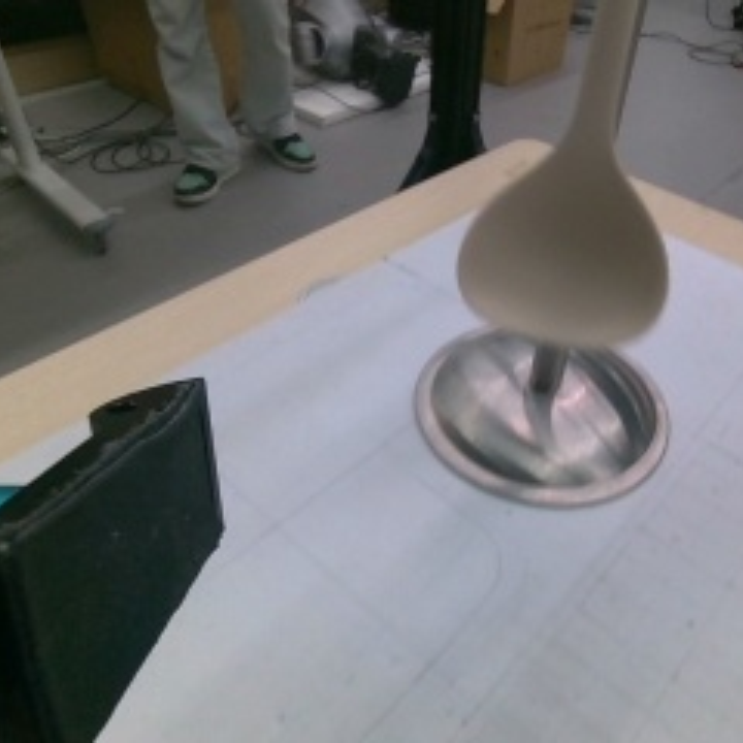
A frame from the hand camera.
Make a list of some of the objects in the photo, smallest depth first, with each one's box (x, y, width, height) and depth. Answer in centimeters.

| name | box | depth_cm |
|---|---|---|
| beige spoon | [458, 0, 211, 350] | 27.9 |
| metal utensil stand | [415, 328, 254, 180] | 38.3 |

